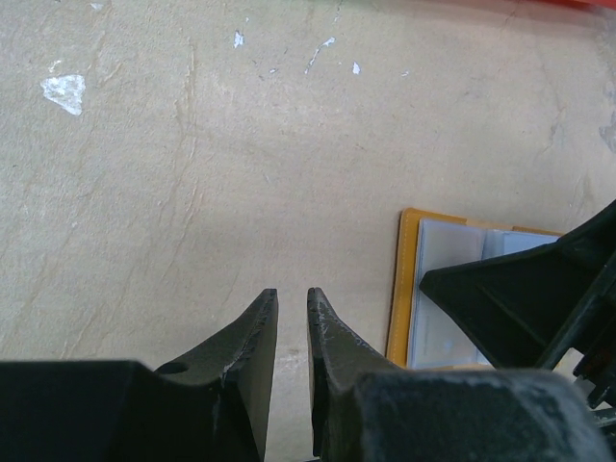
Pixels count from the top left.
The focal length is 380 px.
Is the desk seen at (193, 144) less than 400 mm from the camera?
yes
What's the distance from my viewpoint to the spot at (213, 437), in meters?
about 0.054 m
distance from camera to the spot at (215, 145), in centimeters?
about 18.8 cm
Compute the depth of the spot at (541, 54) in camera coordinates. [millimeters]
about 295 mm
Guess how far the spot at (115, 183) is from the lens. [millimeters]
about 169 mm
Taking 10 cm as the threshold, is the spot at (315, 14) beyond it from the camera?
yes
